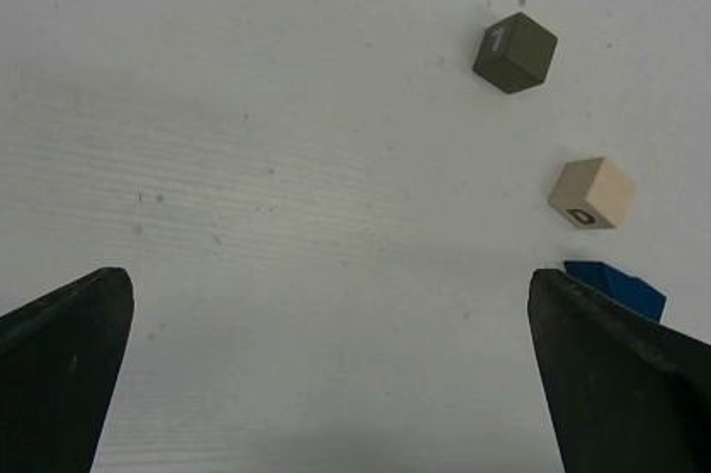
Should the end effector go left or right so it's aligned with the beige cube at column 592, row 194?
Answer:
right
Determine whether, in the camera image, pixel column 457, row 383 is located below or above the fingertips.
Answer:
Below.
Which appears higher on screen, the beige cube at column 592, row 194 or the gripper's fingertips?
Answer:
The beige cube at column 592, row 194.
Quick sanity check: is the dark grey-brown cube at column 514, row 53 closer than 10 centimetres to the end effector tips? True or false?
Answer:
False.
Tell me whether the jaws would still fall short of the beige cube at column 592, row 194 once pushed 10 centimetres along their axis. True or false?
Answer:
True.
